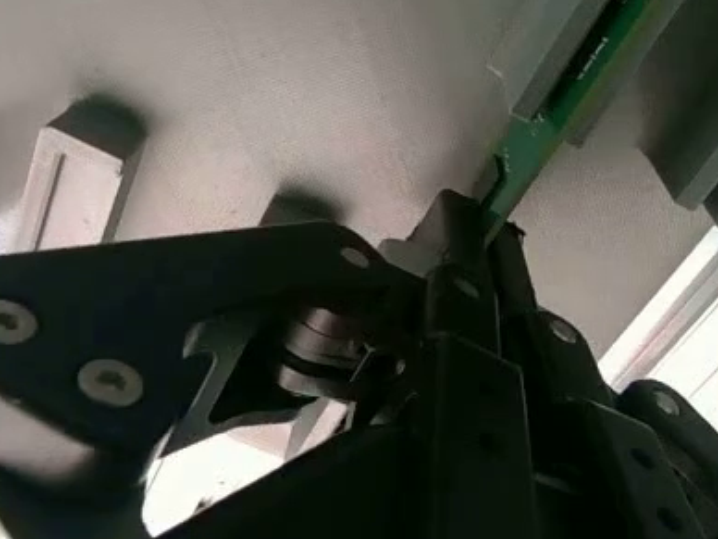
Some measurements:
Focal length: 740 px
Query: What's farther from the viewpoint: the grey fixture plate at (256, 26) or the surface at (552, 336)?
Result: the grey fixture plate at (256, 26)
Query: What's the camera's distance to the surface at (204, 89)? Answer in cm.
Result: 15.7 centimetres
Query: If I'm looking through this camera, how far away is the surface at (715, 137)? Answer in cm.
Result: 12.9 centimetres
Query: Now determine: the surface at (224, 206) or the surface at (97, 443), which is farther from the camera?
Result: the surface at (224, 206)
